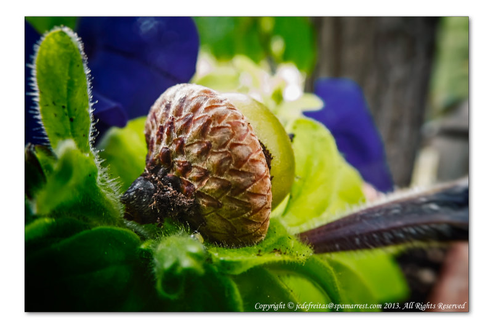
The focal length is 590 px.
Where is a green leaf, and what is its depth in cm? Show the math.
Pixel: (87, 272)
Opposite edges: (25, 285), (147, 260)
Apparent size = √((147 - 25)² + (285 - 260)²) = 125 px
True size ≈ 1.4 cm
Depth = focal length · true size / apparent size = 590 · 1.4 / 125 = 6.6 cm
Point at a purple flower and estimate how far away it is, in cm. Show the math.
Pixel: (127, 64)
Opposite edges: (26, 106), (197, 36)
Apparent size = √((197 - 26)² + (106 - 36)²) = 185 px
True size ≈ 2.8 cm
Depth = focal length · true size / apparent size = 590 · 2.8 / 185 = 8.9 cm
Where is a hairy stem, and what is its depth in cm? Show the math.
Pixel: (399, 221)
Opposite edges: (302, 240), (468, 207)
Apparent size = √((468 - 302)² + (240 - 207)²) = 169 px
True size ≈ 2.1 cm
Depth = focal length · true size / apparent size = 590 · 2.1 / 169 = 7.3 cm
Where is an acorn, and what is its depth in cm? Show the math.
Pixel: (207, 167)
Opposite edges: (152, 106), (265, 232)
Apparent size = √((265 - 152)² + (232 - 106)²) = 169 px
True size ≈ 1.8 cm
Depth = focal length · true size / apparent size = 590 · 1.8 / 169 = 6.3 cm
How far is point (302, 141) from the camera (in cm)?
8.1
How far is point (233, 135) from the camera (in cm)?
6.1
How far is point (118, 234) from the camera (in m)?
0.065
